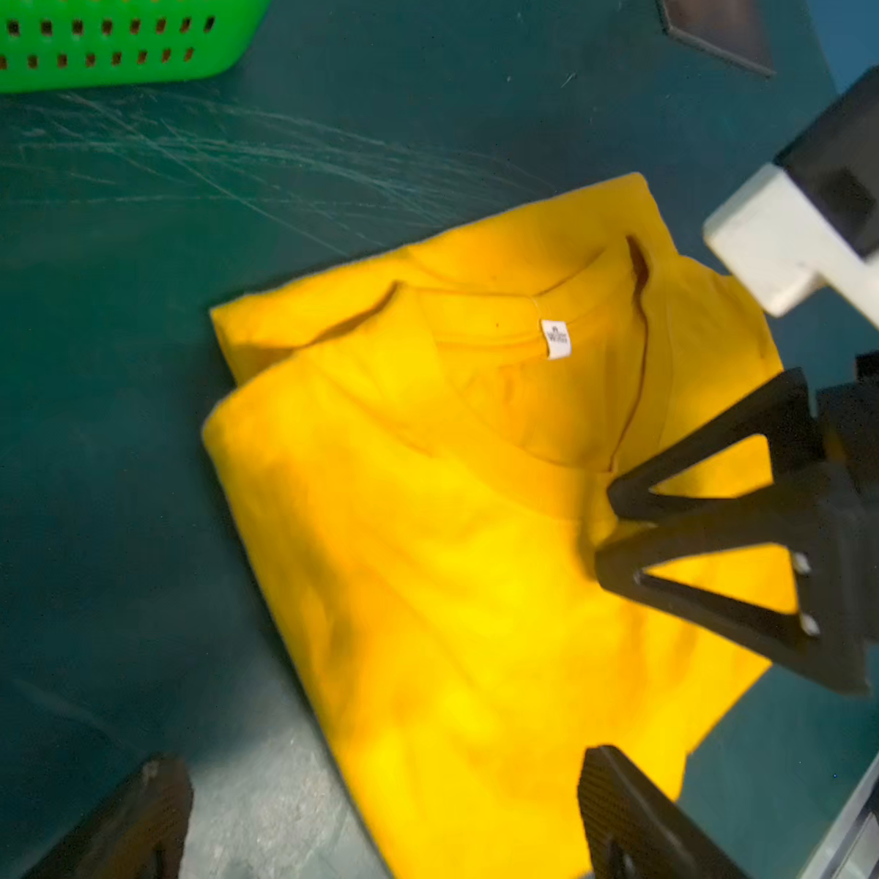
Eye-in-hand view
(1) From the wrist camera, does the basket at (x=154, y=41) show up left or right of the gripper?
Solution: Left.
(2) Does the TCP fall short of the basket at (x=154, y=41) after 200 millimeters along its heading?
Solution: no
